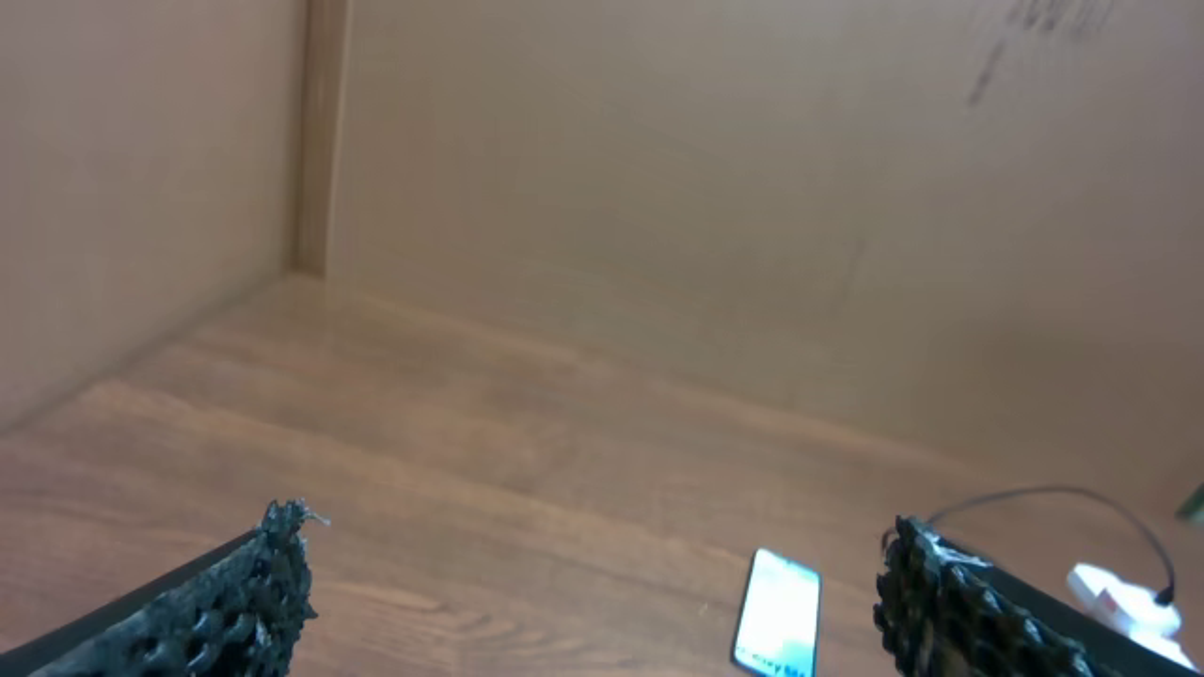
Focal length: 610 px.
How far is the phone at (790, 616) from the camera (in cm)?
65.0
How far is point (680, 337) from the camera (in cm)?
100.5
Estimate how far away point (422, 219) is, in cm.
97.7
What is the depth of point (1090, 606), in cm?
74.0
